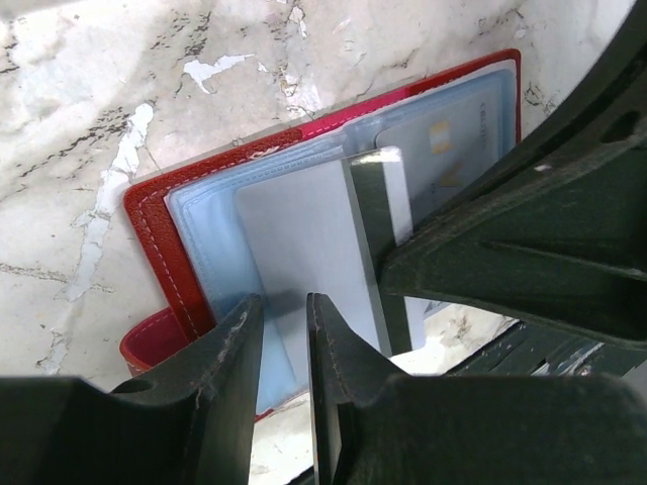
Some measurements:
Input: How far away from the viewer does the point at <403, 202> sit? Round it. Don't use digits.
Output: sixteen centimetres
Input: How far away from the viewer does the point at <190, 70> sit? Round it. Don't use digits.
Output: twelve centimetres
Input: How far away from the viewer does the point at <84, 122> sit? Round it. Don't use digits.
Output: eleven centimetres
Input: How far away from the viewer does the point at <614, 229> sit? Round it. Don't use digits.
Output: thirteen centimetres
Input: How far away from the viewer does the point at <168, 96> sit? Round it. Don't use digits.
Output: twelve centimetres
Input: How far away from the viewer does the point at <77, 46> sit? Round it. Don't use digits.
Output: eleven centimetres
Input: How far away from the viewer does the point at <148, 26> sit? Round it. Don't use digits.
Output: eleven centimetres
